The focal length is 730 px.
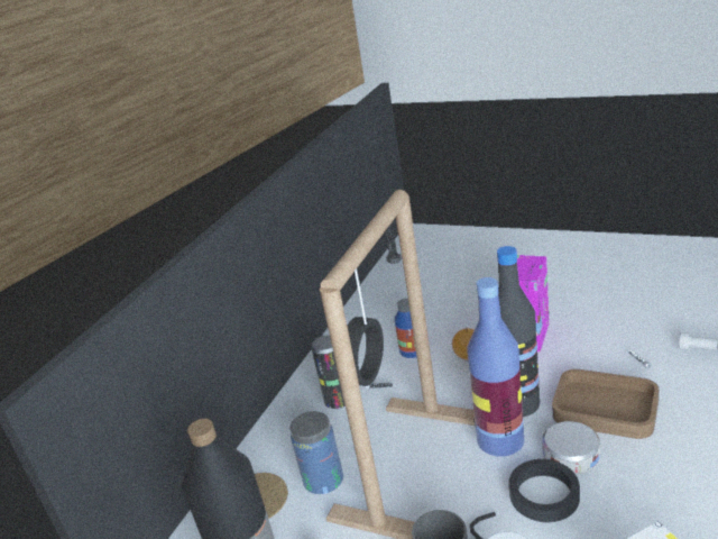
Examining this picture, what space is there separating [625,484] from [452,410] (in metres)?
0.299

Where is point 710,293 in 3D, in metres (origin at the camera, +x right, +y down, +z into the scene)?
(0.691, 0.047, 1.451)

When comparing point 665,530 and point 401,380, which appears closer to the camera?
point 665,530

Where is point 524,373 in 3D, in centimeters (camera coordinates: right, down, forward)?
(26.8, 16.8, 118.8)

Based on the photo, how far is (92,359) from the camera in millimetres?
948

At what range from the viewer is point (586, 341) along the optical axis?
1380 millimetres

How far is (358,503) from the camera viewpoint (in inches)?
44.19

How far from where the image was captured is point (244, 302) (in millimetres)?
1261

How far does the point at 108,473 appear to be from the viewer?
989 mm

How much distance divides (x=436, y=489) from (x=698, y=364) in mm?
522

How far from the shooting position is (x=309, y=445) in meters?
1.097

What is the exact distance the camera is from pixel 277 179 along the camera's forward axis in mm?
1332

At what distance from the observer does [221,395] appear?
122.0cm

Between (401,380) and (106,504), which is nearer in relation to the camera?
(106,504)

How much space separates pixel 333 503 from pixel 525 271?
539 millimetres

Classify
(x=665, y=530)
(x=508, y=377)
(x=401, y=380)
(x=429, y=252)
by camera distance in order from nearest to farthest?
(x=665, y=530)
(x=508, y=377)
(x=401, y=380)
(x=429, y=252)

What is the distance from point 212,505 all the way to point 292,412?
1.583ft
